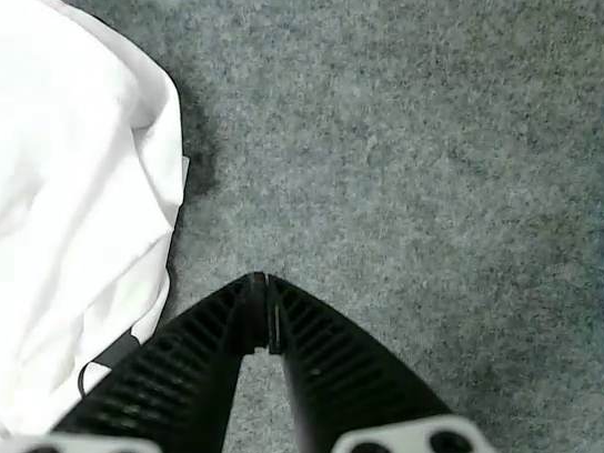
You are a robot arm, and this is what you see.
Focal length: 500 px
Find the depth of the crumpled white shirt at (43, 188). 199 millimetres
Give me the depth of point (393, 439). 77 millimetres
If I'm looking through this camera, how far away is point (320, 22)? 215 millimetres
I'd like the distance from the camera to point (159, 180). 202 millimetres
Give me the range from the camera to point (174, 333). 106 millimetres
